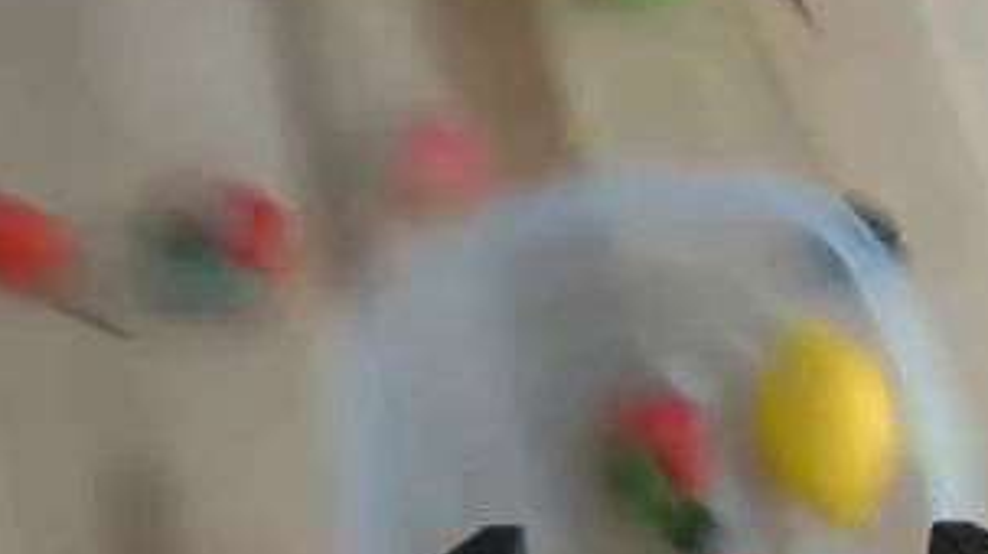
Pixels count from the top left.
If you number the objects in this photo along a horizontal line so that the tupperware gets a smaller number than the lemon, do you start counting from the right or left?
left
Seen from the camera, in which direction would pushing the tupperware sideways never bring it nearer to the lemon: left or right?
left
